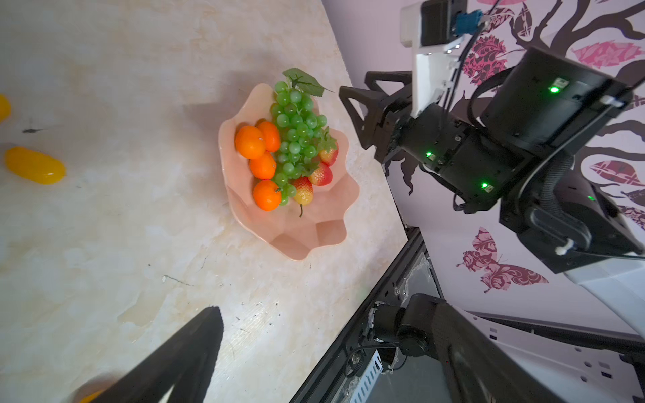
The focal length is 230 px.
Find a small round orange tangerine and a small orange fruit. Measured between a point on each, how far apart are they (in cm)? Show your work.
Small round orange tangerine: pixel (267, 128), depth ≈ 32.9 cm
Small orange fruit: pixel (249, 141), depth ≈ 29.6 cm
Offset across the image ≈ 3.0 cm
Depth offset = 32.9 − 29.6 = 3.3 cm
Distance = √(offset across the image² + depth offset²) = √(3.0² + 3.3²) = 4.5 cm
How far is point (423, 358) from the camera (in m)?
0.57
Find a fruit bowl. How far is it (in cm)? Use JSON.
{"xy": [294, 234], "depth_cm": 35.1}
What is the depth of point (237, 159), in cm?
30.7
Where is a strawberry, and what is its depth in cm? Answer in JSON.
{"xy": [321, 178], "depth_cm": 38.5}
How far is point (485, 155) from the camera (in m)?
0.22
